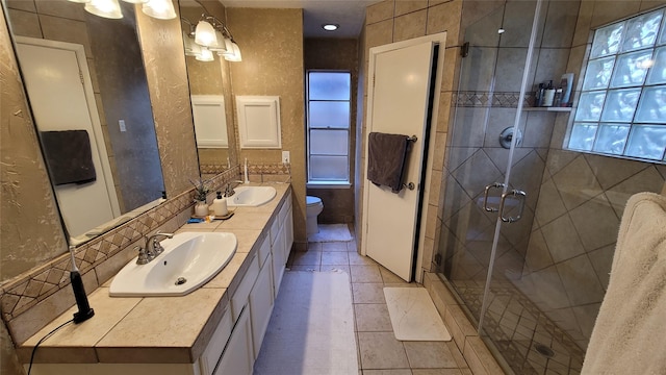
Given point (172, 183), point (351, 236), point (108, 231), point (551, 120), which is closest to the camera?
point (108, 231)

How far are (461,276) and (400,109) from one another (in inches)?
60.3

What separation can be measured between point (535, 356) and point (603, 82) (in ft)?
6.05

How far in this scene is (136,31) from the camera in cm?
132

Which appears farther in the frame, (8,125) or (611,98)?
(611,98)

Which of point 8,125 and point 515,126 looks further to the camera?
point 515,126

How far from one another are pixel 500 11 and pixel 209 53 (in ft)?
7.31

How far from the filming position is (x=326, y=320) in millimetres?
2027

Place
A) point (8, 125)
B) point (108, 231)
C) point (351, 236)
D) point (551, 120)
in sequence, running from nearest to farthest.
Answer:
point (8, 125) < point (108, 231) < point (551, 120) < point (351, 236)

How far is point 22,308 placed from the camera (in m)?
0.80

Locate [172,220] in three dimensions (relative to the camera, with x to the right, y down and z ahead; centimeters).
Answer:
(-98, 20, 158)

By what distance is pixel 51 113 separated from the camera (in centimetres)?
91

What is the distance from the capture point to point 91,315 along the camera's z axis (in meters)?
0.90

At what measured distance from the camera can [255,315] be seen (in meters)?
1.50

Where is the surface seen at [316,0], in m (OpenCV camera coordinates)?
(-0.14, -1.59, 2.21)

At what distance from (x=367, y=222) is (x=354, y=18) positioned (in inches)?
81.8

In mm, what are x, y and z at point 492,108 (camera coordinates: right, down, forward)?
(1245, -613, 2021)

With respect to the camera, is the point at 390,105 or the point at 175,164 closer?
the point at 175,164

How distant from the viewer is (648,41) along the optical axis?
1.50 meters

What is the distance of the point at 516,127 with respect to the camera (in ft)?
5.50

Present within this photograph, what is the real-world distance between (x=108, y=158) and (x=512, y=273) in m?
2.79

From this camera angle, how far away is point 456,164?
2.18m

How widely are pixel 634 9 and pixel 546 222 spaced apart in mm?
1438
